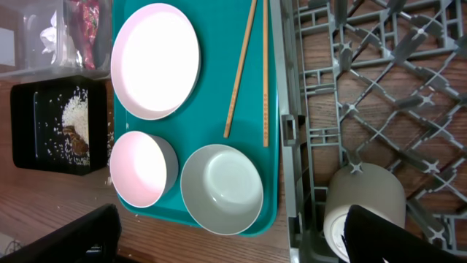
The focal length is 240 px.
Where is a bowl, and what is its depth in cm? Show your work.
Location: (221, 183)
Opposite edges: (181, 189), (262, 189)
Size in the image = 262 - 181 = 81 px
Actual size ≈ 11.3 cm
Depth = focal length · actual size / size in the image = 240 · 11.3 / 81 = 33.5 cm
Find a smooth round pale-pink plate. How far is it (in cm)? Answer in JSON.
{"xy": [156, 58], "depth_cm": 39.6}
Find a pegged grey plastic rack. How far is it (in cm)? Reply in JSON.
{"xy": [446, 33], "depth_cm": 23.3}
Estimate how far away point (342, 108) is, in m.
0.279
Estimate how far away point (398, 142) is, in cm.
26.2
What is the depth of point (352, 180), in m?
0.219
